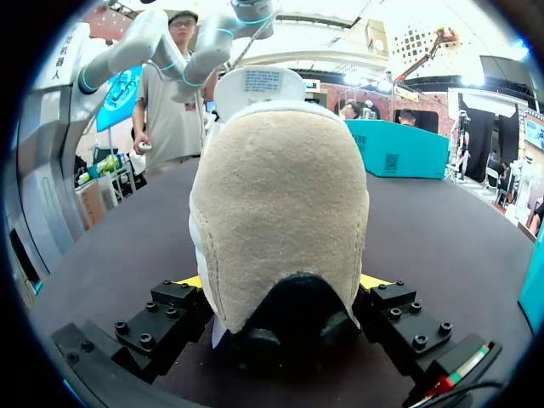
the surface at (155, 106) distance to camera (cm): 62.2
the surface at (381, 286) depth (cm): 7.3
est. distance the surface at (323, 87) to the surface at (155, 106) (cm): 683.6
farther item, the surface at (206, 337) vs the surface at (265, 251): surface at (206, 337)
